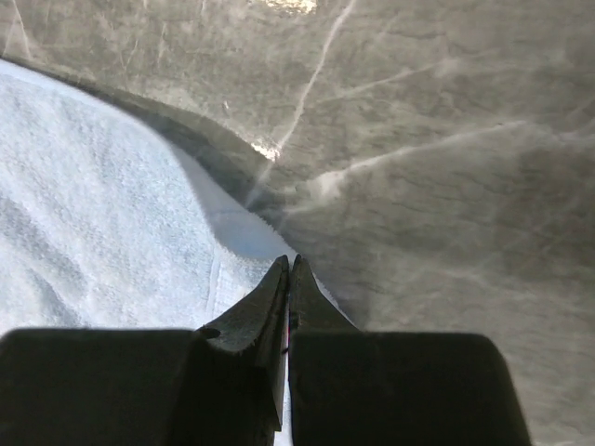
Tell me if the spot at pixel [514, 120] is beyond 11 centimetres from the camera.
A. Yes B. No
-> A. Yes
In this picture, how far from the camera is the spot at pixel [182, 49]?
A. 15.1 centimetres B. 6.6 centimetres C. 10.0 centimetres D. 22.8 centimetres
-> A. 15.1 centimetres
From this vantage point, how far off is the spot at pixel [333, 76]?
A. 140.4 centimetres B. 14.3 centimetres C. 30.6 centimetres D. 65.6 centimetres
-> B. 14.3 centimetres
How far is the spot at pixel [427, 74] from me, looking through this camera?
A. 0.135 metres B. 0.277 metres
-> A. 0.135 metres
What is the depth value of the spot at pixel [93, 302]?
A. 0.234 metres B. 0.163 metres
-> A. 0.234 metres
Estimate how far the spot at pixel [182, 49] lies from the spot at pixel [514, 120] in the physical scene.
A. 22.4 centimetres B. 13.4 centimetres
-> B. 13.4 centimetres
